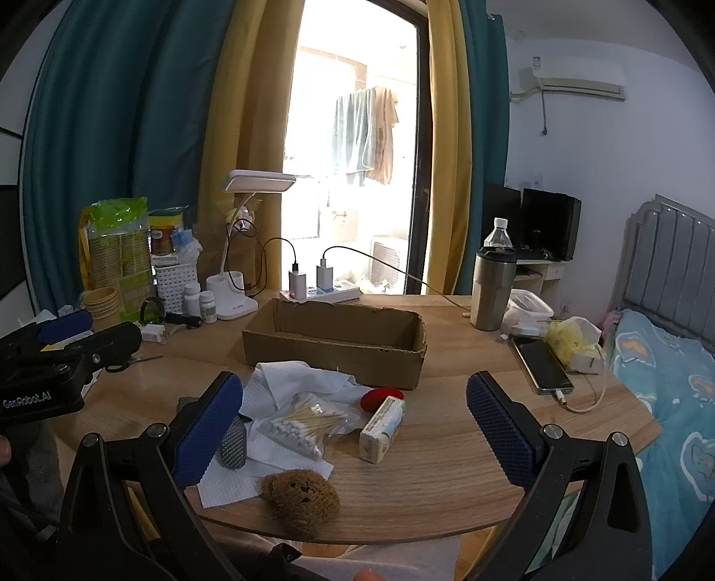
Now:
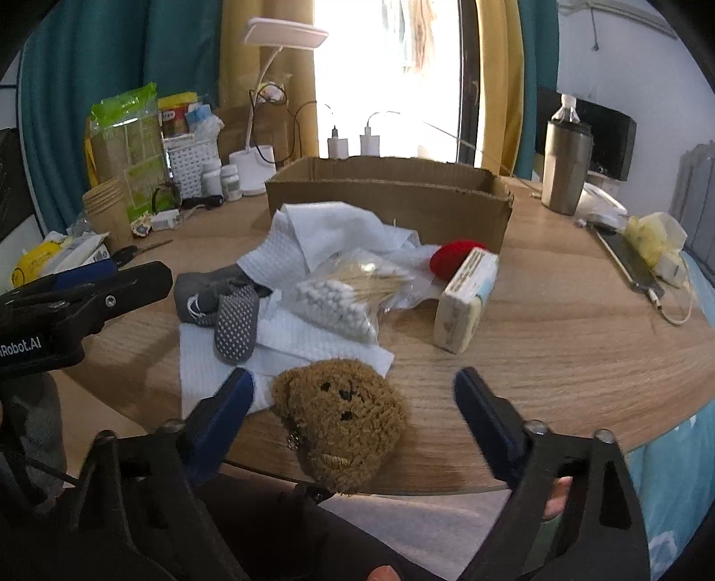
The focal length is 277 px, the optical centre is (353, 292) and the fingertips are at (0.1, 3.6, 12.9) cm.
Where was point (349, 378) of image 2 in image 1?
[306, 480]
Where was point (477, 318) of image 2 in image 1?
[386, 444]
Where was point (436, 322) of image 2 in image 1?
[359, 446]
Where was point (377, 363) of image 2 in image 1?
[323, 471]
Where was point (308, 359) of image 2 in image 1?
[280, 468]
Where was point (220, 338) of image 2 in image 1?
[224, 454]
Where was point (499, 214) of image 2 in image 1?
[414, 362]
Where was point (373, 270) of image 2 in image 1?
[320, 413]
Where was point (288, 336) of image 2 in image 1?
[266, 453]
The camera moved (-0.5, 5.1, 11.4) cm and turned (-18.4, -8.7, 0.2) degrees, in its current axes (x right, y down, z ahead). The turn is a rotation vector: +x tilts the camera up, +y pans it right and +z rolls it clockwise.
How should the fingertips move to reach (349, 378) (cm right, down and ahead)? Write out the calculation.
Match in image 1: (306, 480)
Lens distortion: too large to triangulate
Depth by eye: about 13.3 cm
Right of the camera = (x - centre x) * depth / focal length = (349 - 353) * 13.3 / 277 = -0.2 cm
Down from the camera = (y - centre y) * depth / focal length = (378 - 292) * 13.3 / 277 = 4.1 cm
Offset = (right, down, depth) - fingertips = (-0.2, 4.1, 13.3) - (0.1, 3.6, 12.9) = (-0.3, 0.5, 0.4) cm
If I closed now, would that point be between the fingertips? yes
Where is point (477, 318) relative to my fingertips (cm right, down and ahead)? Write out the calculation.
Match in image 1: (386, 444)
Lens distortion: too large to triangulate
Depth by eye: about 16.4 cm
Right of the camera: about 8.0 cm
Down from the camera: about 1.6 cm
Offset = (right, down, depth) - fingertips = (8.0, 1.6, 16.4) - (0.1, 3.6, 12.9) = (7.9, -2.0, 3.5) cm
If I closed now, would that point be between the fingertips? no
